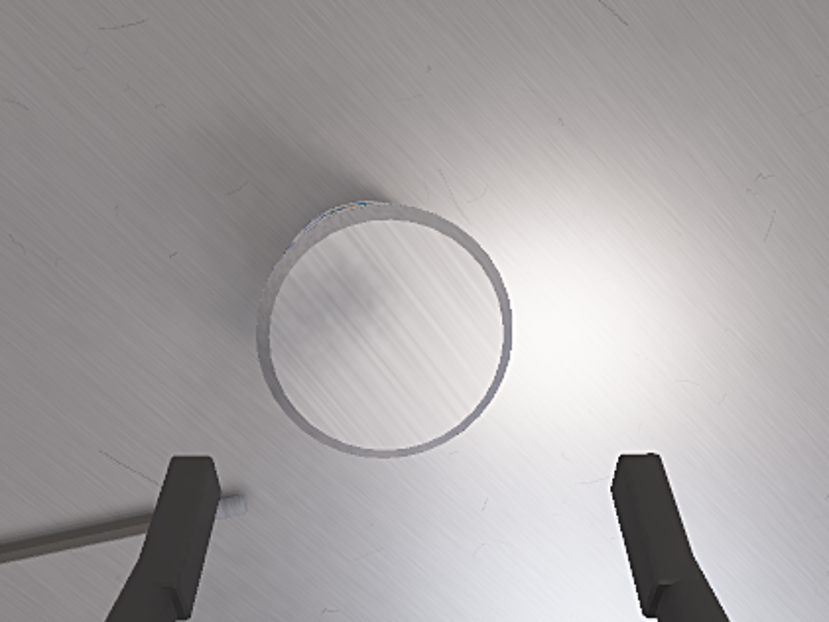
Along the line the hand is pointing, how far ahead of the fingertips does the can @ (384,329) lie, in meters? 0.076 meters
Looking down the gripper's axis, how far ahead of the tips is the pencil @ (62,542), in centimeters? 10.2 centimeters
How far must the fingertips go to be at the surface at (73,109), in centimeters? 23.5 centimeters
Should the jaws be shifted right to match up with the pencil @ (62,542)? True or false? False
